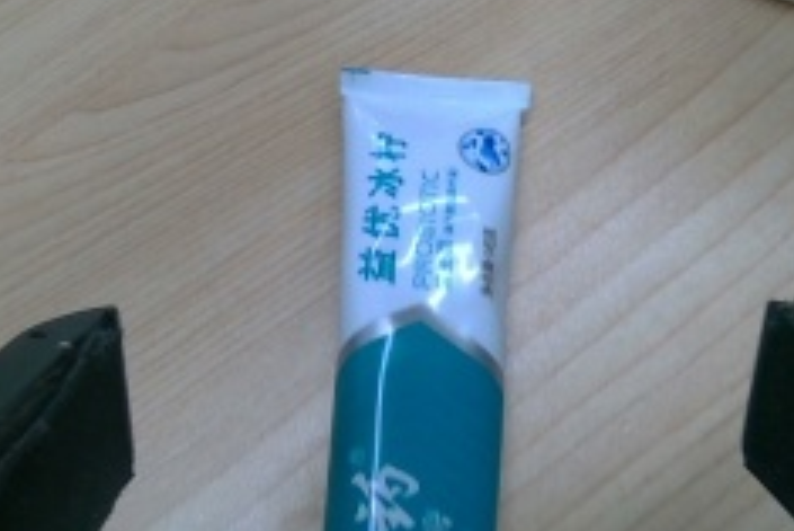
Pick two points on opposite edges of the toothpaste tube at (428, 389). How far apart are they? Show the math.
Physical span ~ 3.4 cm
Opposite edges: (337, 385), (502, 393)
Span in pixels = sqrt((502 - 337)**2 + (393 - 385)**2) = 165 px
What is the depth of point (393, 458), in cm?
13.9
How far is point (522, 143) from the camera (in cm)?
18.1
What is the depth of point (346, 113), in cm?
17.5
